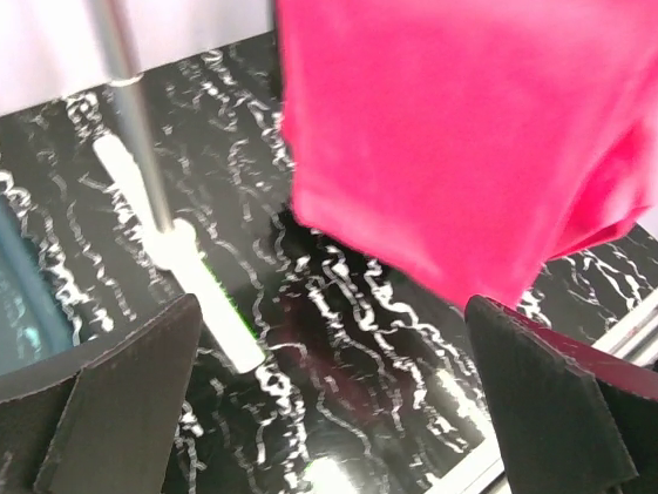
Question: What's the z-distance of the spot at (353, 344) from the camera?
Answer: Roughly 52.6 centimetres.

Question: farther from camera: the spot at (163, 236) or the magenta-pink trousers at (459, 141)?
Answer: The spot at (163, 236).

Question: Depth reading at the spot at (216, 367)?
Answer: Roughly 49.7 centimetres.

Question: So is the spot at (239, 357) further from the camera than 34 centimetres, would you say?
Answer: Yes.

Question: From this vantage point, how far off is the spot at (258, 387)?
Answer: Roughly 49.1 centimetres.

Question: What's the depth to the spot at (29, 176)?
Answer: Roughly 60.0 centimetres.

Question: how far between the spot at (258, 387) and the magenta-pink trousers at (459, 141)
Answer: Roughly 33.7 centimetres.

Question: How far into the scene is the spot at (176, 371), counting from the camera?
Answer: Roughly 12.6 centimetres.

